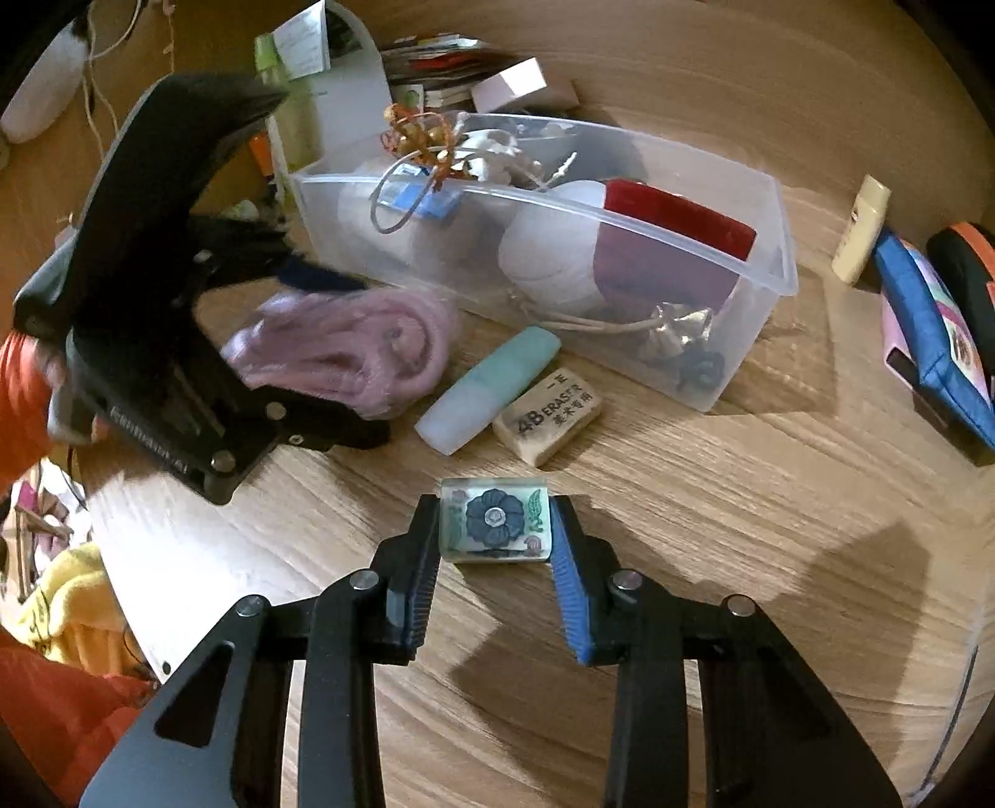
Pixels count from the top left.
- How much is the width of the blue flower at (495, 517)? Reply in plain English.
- Maybe 1.8 cm.
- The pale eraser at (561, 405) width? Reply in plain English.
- Approximately 2.5 cm.
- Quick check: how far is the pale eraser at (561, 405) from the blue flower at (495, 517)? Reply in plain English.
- I'd say 5.2 cm.
